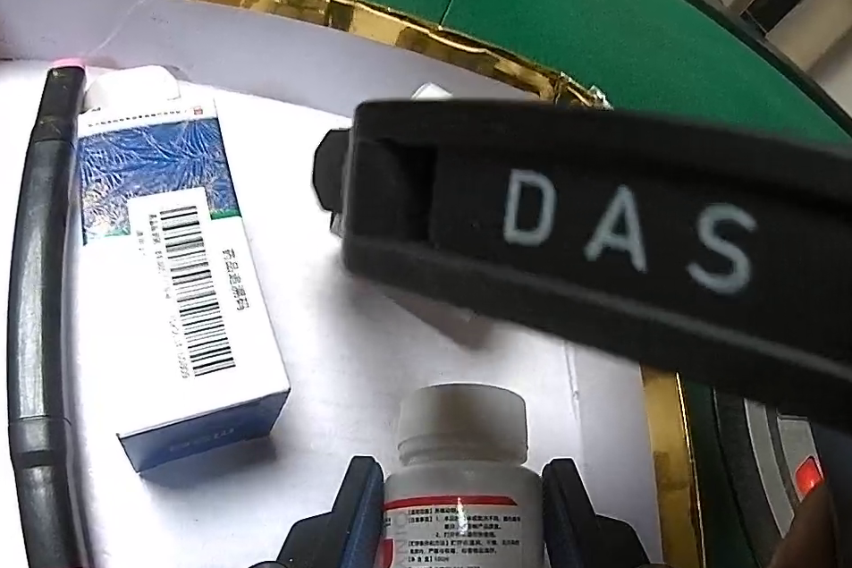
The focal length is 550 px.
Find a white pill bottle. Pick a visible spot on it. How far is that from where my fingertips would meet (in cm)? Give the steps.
Where the fingertips would meet: pixel (460, 489), depth ≈ 13.1 cm
White pill bottle: pixel (459, 557), depth ≈ 9.9 cm
Forward = object depth - fingertip depth = 9.9 - 13.1 = -3.2 cm
Right of the fingertips ≈ 0.0 cm
Down from the fingertips ≈ 0.5 cm
Total distance = √(forward² + right² + down²) = √((-3.2)² + 0.0² + 0.5²) = 3.2 cm
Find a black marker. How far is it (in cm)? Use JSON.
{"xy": [43, 448], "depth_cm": 9.9}
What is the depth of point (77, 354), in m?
0.121
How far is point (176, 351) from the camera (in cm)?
10.4
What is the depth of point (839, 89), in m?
1.448
